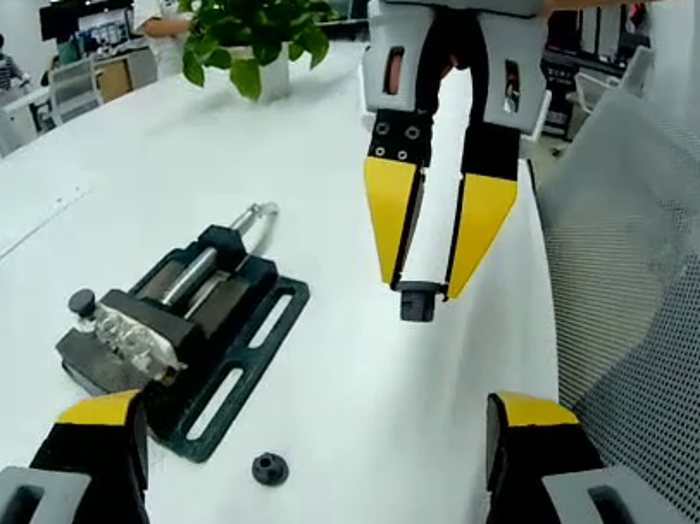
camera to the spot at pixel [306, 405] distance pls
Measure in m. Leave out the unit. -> 0.196
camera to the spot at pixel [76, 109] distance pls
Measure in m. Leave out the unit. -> 2.289
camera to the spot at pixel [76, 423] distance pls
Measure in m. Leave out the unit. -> 0.072
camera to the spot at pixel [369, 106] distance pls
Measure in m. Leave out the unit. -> 0.141
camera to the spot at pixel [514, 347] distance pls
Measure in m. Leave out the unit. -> 0.226
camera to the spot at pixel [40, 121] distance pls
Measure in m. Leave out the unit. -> 2.358
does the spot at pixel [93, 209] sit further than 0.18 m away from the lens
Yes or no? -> yes
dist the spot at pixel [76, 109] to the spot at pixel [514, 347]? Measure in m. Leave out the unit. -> 3.477
